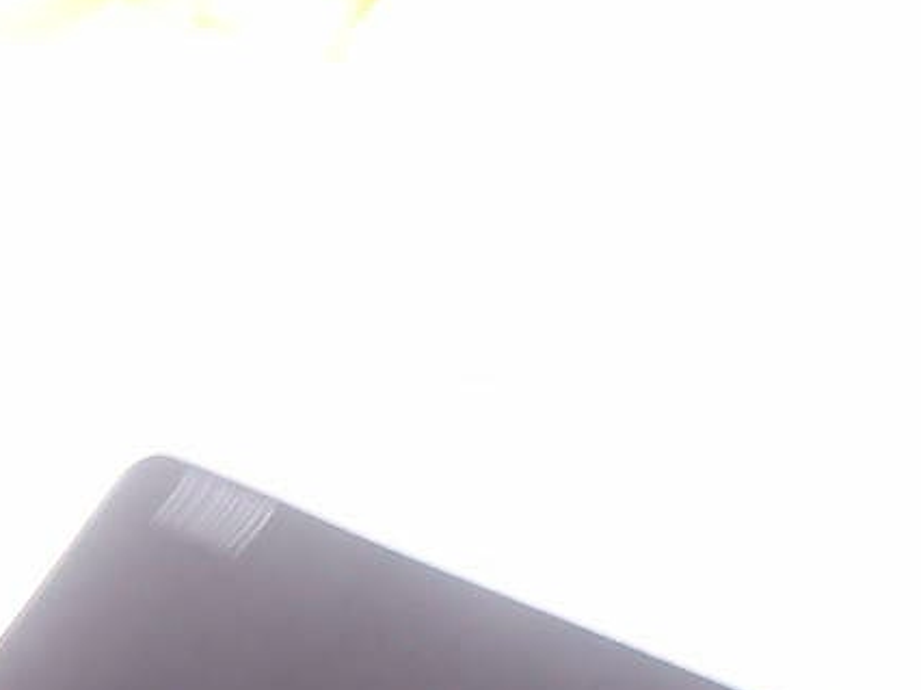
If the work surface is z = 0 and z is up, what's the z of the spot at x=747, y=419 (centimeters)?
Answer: 0.0 cm.
